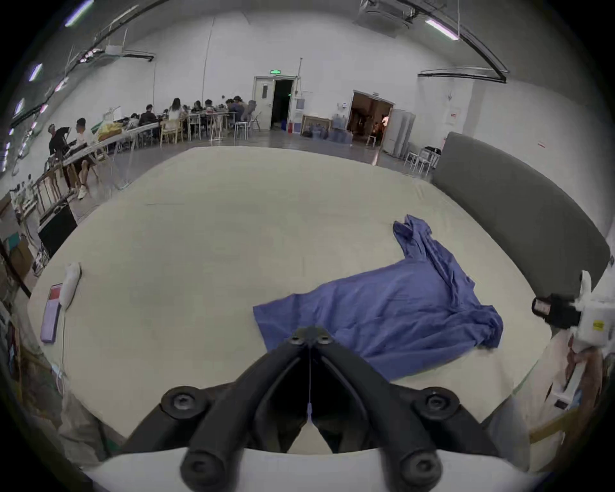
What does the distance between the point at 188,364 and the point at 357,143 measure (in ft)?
25.466

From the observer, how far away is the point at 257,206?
50.7cm

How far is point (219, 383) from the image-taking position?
6.88 inches

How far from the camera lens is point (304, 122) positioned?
17.316 ft

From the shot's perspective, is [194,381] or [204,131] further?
[204,131]

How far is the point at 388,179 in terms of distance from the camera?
987 mm

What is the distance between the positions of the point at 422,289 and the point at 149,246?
24.74 inches

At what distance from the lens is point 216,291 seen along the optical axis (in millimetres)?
281

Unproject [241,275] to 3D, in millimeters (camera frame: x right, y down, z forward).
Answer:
(-121, 53, 318)

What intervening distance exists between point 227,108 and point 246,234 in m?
5.362

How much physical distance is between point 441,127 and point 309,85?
5.744m

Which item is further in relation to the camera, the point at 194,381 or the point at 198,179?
the point at 198,179

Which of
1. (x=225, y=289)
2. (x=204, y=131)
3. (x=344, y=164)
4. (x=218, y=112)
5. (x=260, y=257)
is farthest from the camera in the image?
(x=204, y=131)

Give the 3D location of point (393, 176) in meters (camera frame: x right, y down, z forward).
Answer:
(0.573, -0.464, 1.074)

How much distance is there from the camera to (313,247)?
40.6 cm

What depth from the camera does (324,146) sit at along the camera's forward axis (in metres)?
4.477

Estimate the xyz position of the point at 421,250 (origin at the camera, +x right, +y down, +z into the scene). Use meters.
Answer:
(0.311, 0.012, 0.438)

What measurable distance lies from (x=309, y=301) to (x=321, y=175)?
674mm

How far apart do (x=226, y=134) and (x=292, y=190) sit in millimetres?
5037

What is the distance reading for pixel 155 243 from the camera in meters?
0.332

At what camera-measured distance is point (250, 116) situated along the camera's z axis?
3.963m

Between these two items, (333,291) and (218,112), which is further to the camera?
(218,112)

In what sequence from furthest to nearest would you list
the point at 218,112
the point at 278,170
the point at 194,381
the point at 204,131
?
the point at 204,131
the point at 218,112
the point at 278,170
the point at 194,381
